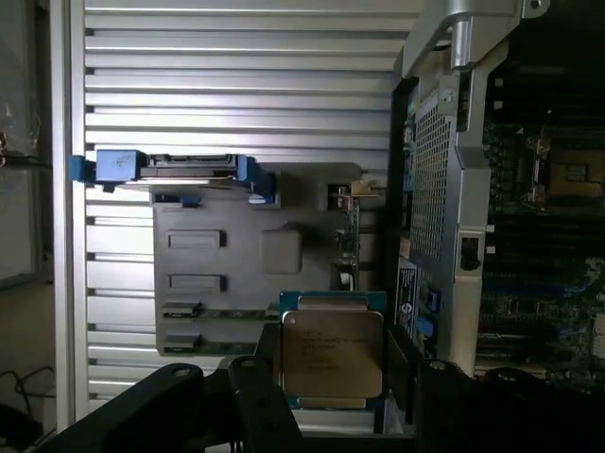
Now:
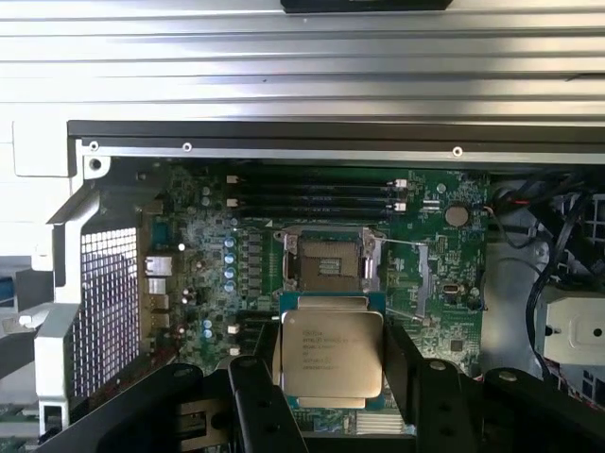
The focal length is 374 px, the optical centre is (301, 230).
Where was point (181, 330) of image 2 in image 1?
hidden
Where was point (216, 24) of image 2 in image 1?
out of view
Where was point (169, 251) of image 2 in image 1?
hidden
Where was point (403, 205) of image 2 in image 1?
out of view
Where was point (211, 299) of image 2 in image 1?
hidden
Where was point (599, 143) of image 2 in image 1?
out of view
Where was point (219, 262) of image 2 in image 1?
hidden
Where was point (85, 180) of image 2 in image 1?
[520, 20]
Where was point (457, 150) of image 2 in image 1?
out of view
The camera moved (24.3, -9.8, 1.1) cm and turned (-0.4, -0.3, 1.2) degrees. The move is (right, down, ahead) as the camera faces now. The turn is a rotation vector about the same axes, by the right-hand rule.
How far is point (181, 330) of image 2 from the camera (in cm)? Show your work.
Same point in image 1: hidden, so can't triangulate
Depth ≈ 34.6 cm
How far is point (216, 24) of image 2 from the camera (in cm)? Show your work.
Same point in image 1: out of view, so can't triangulate
Depth ≈ 35.9 cm
